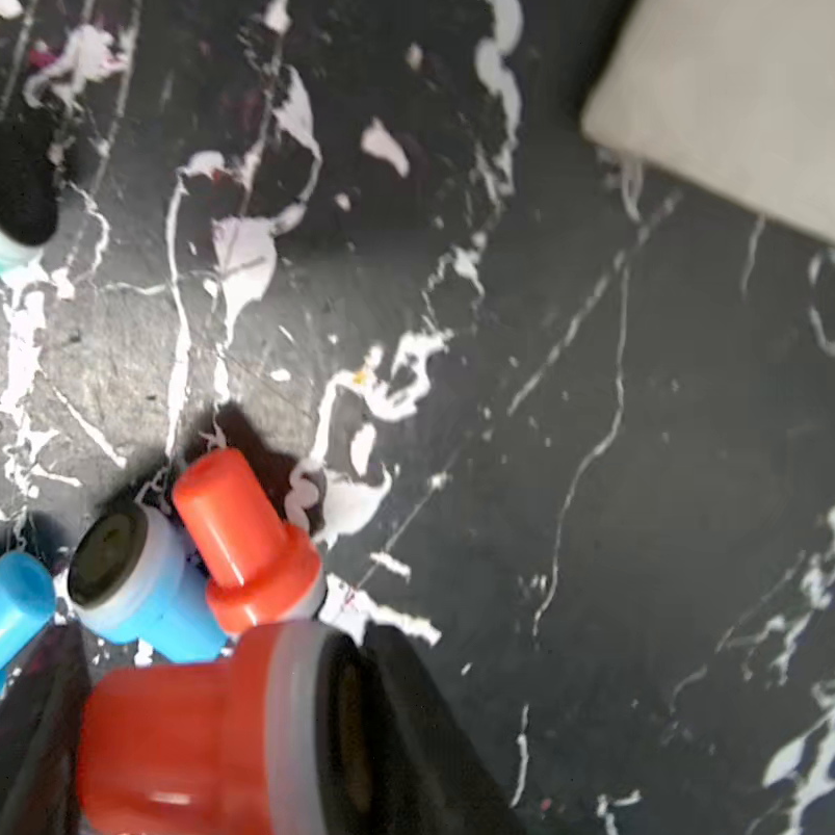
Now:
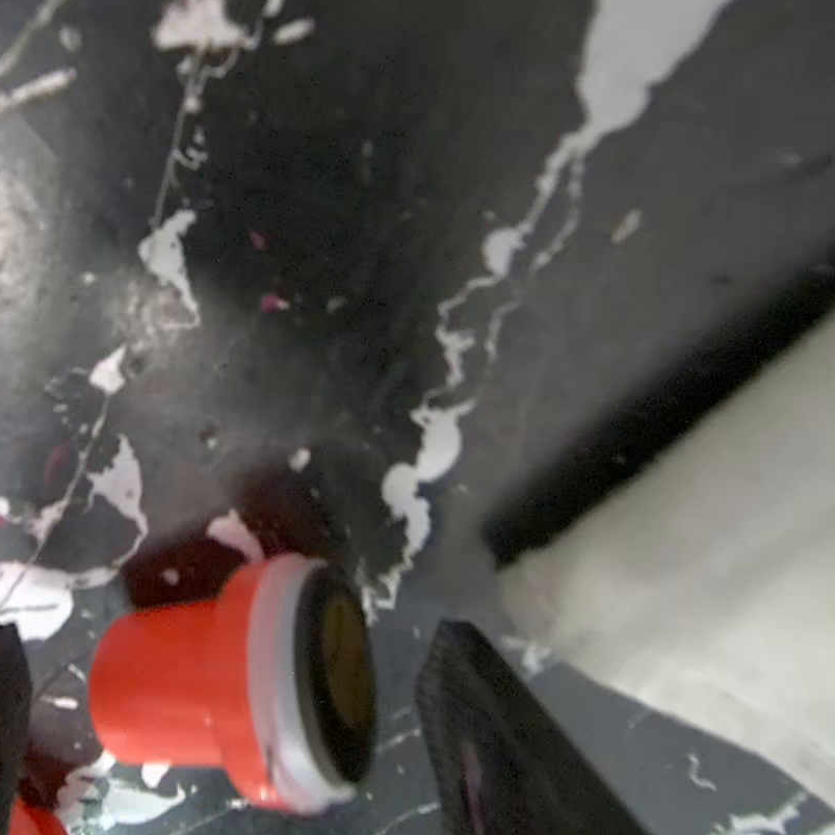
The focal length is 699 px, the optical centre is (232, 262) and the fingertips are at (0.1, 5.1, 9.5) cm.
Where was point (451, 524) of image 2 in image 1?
[534, 92]
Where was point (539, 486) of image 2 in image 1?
[587, 41]
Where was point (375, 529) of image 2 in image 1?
[481, 111]
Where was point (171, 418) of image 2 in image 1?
[322, 42]
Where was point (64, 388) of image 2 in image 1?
[250, 35]
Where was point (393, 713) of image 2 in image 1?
[542, 320]
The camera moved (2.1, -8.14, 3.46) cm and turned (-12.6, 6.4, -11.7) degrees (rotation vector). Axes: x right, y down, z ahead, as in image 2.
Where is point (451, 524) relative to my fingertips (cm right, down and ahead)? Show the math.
In image 1: (534, 92)
Lens distortion: small
With the camera's turn undone = (534, 92) rotated by (12.6, -6.4, 11.7) degrees = (507, -9)
Shift in y = -9 - 524 = -533 px
Pixels from centre = -9 - 262 = -271 px
Depth = (focal length × move down - pixels from centre × move ahead) / shift = (699 × (-8.14) - (-271) × 3.46) / (-533) = (-5689.86 - (-937.66)) / (-533) = -4752.2 / (-533) = 8.9 cm
Right of the camera ≈ 2.8 cm
Down from the camera ≈ 3.1 cm
Offset = (right, down, depth) - fingertips = (2.8, 3.1, 8.9) - (0.1, 5.1, 9.5) = (2.7, -2.0, -0.6) cm
Between the fingers? no
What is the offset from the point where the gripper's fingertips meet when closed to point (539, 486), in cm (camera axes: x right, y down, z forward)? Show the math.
In image 1: (587, 41)
Lens distortion: small
With the camera's turn undone = (587, 41) rotated by (12.6, -6.4, 11.7) degrees = (573, -50)
Shift in y = -50 - 486 = -536 px
Pixels from centre = -50 - 262 = -312 px
Depth = (focal length × move down - pixels from centre × move ahead) / shift = (699 × (-8.14) - (-312) × 3.46) / (-536) = (-5689.86 - (-1079.52)) / (-536) = -4610.34 / (-536) = 8.6 cm
Right of the camera ≈ 3.8 cm
Down from the camera ≈ 2.6 cm
Offset = (right, down, depth) - fingertips = (3.8, 2.6, 8.6) - (0.1, 5.1, 9.5) = (3.7, -2.5, -0.9) cm
Between the fingers? no
